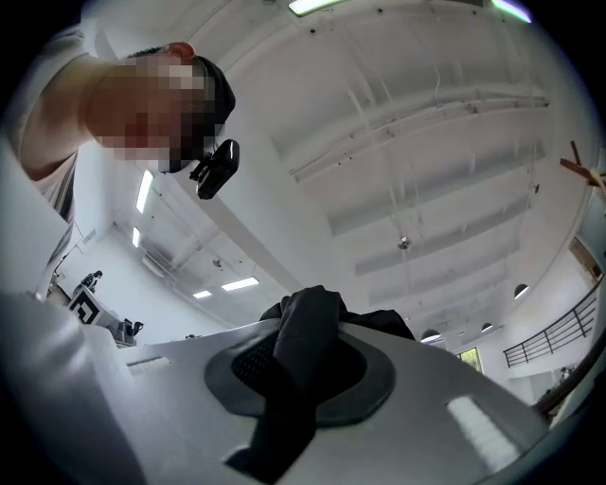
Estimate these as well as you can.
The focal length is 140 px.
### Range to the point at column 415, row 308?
about 4.09 meters

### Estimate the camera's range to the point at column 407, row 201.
about 2.07 meters

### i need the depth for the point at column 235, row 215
about 0.96 meters

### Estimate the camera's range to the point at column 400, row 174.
about 1.83 meters

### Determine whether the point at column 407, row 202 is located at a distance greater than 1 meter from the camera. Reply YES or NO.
YES

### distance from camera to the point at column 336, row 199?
about 2.28 meters

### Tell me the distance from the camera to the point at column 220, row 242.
about 3.35 meters

